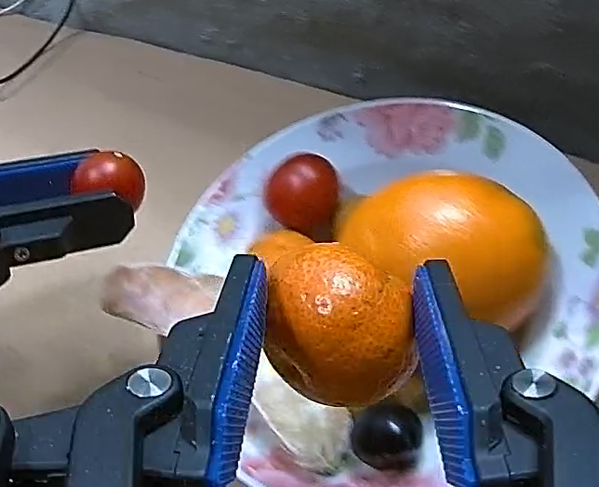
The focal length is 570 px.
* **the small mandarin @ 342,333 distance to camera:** 11.8 centimeters.
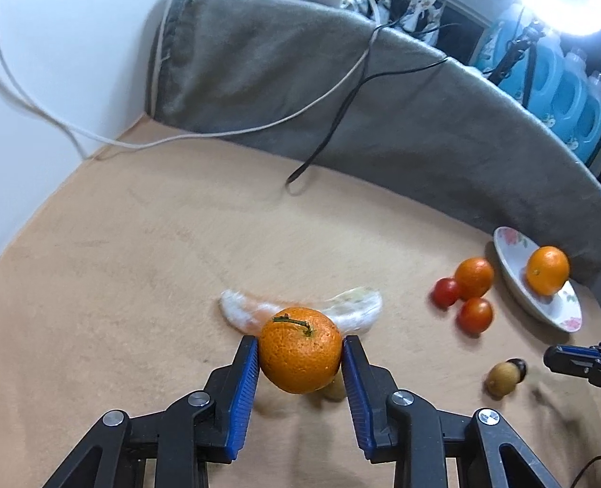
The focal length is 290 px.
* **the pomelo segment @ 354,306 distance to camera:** 17.8 centimeters.
